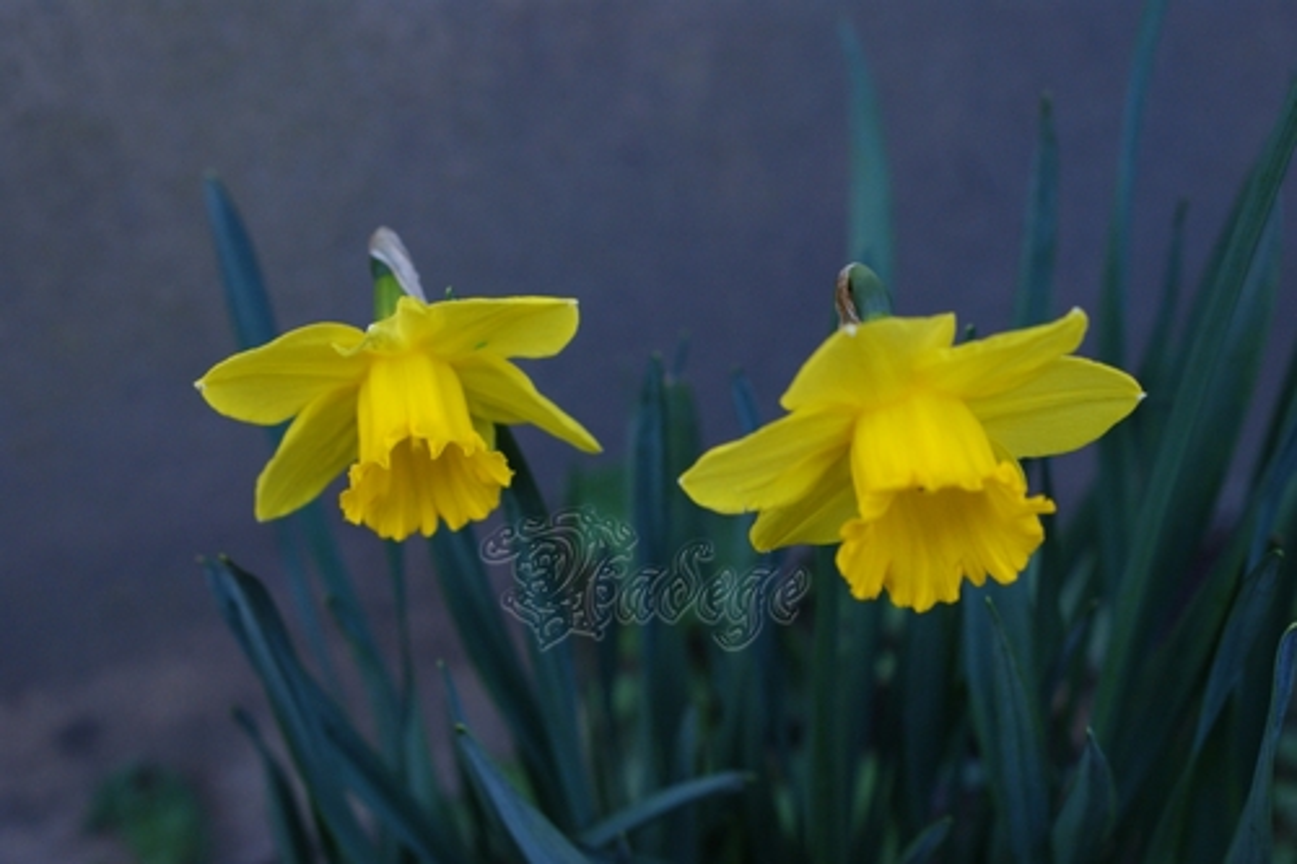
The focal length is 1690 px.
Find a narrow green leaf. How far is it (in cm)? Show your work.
Pixel: (657, 556)
Edges: (652, 359), (662, 784)
Apparent size = sqrt((662 - 652)^2 + (784 - 359)^2) = 425 px
Physical size ≈ 7.7 cm
Distance = focal length * physical size / apparent size = 1690 * 7.7 / 425 = 30.6 cm
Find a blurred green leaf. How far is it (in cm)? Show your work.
Pixel: (548, 665)
Edges: (507, 426), (579, 826)
Apparent size = sqrt((579 - 507)^2 + (826 - 426)^2) = 406 px
Physical size ≈ 6.8 cm
Distance = focal length * physical size / apparent size = 1690 * 6.8 / 406 = 28.3 cm
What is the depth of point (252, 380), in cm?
24.2
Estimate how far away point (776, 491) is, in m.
0.236
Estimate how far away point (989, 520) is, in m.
0.243
